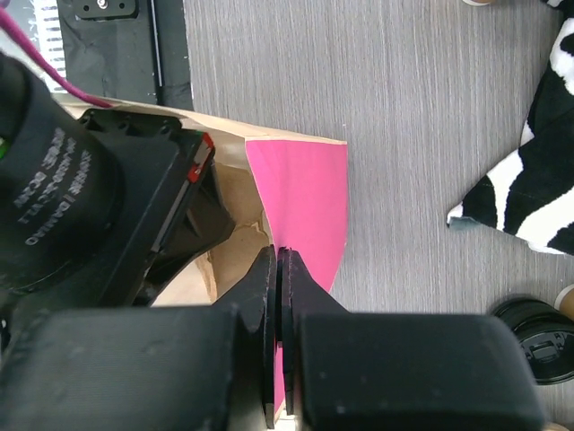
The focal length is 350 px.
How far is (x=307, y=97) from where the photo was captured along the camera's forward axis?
406 mm

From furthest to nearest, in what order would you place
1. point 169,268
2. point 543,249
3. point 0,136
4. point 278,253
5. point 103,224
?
1. point 543,249
2. point 169,268
3. point 278,253
4. point 103,224
5. point 0,136

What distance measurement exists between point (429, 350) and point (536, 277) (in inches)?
19.63

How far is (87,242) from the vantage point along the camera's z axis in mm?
104

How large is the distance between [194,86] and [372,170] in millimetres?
230

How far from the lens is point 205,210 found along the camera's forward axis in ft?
0.61

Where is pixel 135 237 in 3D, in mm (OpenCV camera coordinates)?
(-47, 7, 109)

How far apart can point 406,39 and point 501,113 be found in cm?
14.1

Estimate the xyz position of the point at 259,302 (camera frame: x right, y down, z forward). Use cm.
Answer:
(-0.7, 2.2, 8.7)

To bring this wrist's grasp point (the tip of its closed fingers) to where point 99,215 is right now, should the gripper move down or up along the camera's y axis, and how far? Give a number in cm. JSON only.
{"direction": "up", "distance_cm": 1.8}

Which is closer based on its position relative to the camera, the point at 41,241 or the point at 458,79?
the point at 41,241

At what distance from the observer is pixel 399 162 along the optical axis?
1.360 feet

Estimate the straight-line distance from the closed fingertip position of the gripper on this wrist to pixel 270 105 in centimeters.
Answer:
29.7

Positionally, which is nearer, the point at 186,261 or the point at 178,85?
the point at 186,261

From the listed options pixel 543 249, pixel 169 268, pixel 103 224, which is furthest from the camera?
pixel 543 249

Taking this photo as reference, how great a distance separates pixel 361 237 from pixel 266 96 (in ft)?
0.66

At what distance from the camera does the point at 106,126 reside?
0.14m

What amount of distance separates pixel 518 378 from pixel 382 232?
15.92 inches

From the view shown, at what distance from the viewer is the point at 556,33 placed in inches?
15.51

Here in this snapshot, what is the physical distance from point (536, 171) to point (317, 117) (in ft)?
0.80

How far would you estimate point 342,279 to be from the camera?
0.43 metres

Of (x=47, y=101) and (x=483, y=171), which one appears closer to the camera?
(x=47, y=101)

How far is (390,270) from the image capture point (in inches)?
16.97

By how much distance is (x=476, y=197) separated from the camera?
397 mm

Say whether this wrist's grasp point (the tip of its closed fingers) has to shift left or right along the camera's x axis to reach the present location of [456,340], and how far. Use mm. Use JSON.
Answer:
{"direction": "right", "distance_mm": 19}

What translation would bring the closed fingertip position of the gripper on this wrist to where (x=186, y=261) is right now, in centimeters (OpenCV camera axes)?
(-4.7, 0.5, 2.5)

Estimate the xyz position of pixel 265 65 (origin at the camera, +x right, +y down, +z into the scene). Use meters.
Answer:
(-0.027, -0.172, 0.402)
